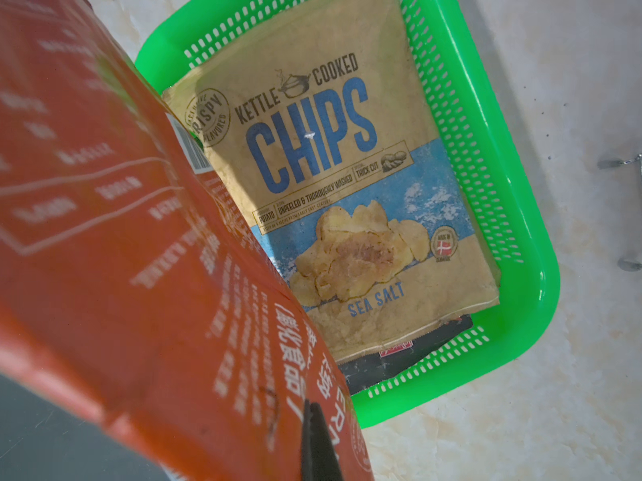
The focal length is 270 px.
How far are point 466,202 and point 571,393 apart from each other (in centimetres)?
29.9

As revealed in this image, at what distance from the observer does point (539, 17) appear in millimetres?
311

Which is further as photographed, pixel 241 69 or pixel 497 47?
pixel 497 47

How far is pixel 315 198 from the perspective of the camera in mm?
238

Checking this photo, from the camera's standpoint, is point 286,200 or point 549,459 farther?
point 549,459

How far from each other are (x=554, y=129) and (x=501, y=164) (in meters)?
0.15

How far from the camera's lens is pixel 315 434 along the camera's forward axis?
73mm

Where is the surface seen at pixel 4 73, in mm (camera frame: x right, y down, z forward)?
(-62, -31, 50)

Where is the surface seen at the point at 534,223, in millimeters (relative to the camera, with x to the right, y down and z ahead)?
(178, -12, 242)

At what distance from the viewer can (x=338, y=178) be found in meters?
0.24

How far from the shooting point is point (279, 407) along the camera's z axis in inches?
2.75

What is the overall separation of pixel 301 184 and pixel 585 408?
0.46 metres

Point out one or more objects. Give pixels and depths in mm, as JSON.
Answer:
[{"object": "kettle chips bag", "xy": [337, 187], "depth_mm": 240}, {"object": "black bag", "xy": [413, 353], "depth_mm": 274}]

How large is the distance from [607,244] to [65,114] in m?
0.48

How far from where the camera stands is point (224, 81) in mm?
224

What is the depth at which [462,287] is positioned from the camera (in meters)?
0.26

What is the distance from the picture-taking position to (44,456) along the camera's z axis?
365 millimetres

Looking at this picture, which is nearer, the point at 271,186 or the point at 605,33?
the point at 271,186
